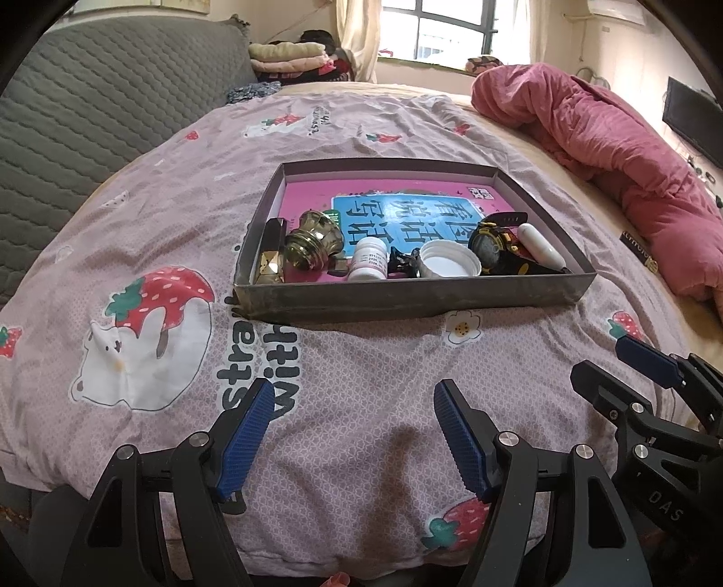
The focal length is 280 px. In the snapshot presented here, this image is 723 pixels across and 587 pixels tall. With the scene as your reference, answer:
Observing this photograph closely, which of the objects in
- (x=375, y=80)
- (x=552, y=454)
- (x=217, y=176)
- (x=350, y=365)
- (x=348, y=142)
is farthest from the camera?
(x=375, y=80)

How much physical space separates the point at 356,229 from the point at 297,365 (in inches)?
5.84

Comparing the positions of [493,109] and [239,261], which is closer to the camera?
[239,261]

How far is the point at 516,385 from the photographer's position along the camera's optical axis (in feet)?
0.538

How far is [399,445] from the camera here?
0.142 m

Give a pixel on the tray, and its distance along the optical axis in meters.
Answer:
(407, 298), 0.184 meters

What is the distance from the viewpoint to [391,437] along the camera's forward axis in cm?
14.5

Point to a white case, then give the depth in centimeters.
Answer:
(542, 246), 20.6 centimeters

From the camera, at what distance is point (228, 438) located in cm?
7.4

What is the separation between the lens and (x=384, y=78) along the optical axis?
2.042m

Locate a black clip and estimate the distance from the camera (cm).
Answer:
(402, 262), 20.6 cm

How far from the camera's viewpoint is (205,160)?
1.303ft

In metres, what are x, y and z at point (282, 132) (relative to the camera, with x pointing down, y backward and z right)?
(-0.378, -0.493, -0.159)

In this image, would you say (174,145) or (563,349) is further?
(174,145)

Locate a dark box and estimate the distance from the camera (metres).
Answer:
[272, 253], 0.202 metres

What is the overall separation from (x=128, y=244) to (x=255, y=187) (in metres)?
0.179

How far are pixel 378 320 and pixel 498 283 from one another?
0.091m

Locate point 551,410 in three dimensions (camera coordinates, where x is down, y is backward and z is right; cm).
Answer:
(6.8, -14.7, 13.1)

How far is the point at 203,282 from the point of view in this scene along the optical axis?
0.212m

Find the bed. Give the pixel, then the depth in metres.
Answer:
(362,384), 0.166 metres

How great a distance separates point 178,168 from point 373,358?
0.483 m

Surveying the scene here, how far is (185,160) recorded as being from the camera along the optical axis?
0.405m

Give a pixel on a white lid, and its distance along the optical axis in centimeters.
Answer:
[450, 265], 21.7 centimeters
